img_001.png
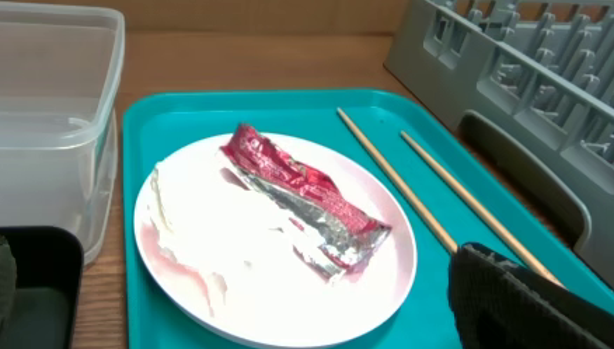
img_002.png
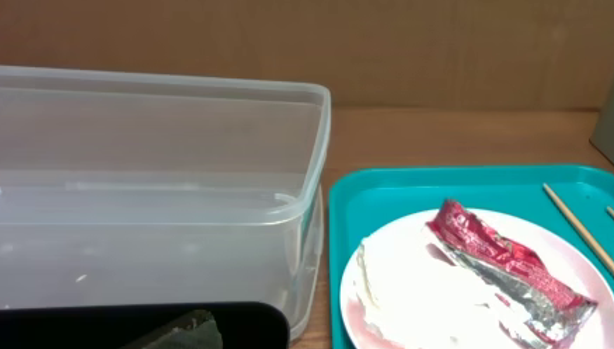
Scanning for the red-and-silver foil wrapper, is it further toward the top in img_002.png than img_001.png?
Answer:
no
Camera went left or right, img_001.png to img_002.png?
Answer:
left
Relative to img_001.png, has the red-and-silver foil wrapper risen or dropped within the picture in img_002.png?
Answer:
dropped
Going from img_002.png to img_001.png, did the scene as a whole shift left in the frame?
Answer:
yes
